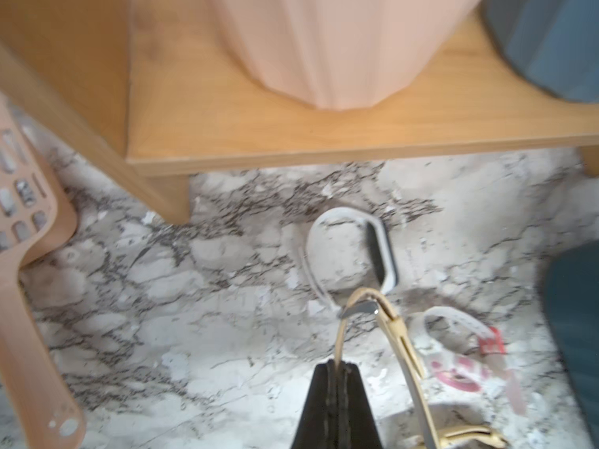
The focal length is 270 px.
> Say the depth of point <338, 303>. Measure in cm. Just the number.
17.9
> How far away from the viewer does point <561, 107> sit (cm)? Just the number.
13.6
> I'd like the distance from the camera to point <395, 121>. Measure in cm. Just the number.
12.8
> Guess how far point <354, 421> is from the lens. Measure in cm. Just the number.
6.6
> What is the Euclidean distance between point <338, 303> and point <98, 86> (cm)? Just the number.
15.7
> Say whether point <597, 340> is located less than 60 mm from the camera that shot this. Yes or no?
no
